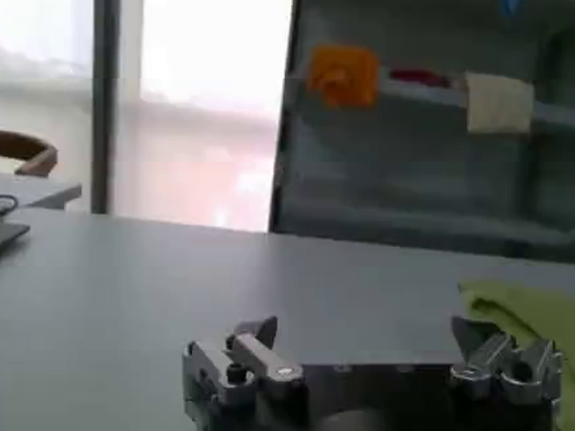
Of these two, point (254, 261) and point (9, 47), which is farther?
point (9, 47)

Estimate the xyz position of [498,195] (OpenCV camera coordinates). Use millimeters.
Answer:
(814, -79, 1578)

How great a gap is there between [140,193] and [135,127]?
0.859 feet

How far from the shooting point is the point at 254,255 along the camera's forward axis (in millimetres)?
558

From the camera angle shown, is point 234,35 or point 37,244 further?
point 234,35

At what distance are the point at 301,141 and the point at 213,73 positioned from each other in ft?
1.494

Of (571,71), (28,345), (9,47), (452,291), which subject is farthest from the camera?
(9,47)

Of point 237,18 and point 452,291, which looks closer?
point 452,291

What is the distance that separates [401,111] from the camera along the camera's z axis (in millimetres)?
1503

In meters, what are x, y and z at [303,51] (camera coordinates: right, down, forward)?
(0.060, -0.566, 1.496)

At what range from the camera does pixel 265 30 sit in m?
1.627

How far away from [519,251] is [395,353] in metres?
1.439

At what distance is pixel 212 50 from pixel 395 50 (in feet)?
2.238

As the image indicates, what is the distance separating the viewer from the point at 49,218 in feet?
2.012

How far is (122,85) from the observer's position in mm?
1727

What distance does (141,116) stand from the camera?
1.745 meters

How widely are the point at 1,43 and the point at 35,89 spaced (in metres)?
0.182

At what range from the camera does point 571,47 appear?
1.403 m

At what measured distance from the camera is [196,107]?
5.643 feet

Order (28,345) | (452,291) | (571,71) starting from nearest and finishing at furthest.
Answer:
(28,345), (452,291), (571,71)

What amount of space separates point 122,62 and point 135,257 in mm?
1427

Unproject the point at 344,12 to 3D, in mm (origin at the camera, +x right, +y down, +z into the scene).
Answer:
(197, -696, 1465)

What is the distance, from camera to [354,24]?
4.835ft
